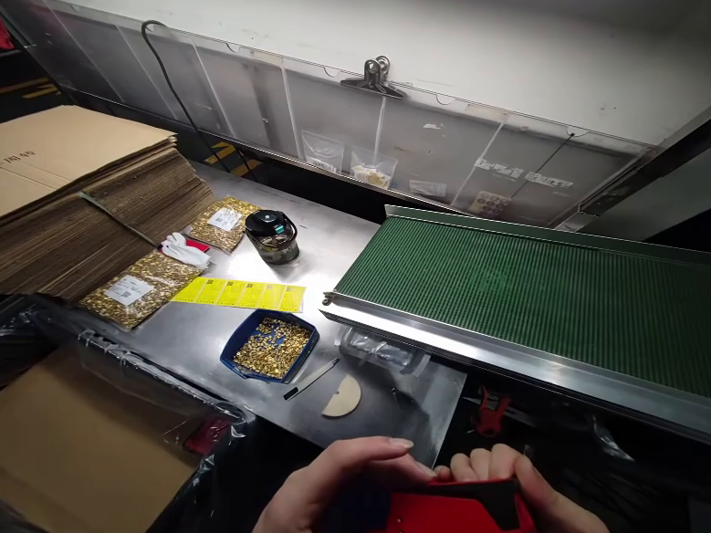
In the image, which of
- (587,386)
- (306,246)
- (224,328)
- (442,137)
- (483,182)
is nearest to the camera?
(587,386)

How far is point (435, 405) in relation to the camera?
0.64m

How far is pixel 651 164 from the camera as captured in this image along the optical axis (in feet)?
1.29

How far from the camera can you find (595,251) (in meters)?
0.55

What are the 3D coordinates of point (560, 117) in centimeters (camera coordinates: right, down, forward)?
(31.7, -30.7, 41.2)

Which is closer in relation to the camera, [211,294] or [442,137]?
[442,137]

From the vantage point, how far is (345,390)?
63.5 centimetres

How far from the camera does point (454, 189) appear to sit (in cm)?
64.3

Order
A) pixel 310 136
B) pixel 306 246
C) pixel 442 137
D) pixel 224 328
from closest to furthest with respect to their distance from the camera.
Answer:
pixel 442 137, pixel 310 136, pixel 224 328, pixel 306 246

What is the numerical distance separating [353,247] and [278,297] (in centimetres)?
28.1

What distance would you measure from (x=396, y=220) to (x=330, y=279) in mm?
289

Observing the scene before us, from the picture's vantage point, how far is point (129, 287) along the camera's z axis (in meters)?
0.73

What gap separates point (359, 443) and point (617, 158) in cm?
62.0

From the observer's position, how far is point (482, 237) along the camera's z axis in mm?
616

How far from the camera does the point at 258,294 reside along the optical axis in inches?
30.22

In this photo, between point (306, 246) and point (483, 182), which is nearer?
point (483, 182)

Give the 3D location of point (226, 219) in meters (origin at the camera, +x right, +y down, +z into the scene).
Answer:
(-0.377, -0.187, 0.854)

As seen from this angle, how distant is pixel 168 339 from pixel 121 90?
94.4cm

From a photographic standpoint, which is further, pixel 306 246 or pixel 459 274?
pixel 306 246

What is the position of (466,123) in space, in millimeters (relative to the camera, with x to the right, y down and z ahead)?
(196, -336, 481)

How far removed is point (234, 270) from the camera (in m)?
1.40

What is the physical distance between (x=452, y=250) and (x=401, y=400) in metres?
0.44

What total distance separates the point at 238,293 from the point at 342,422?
45.2 centimetres
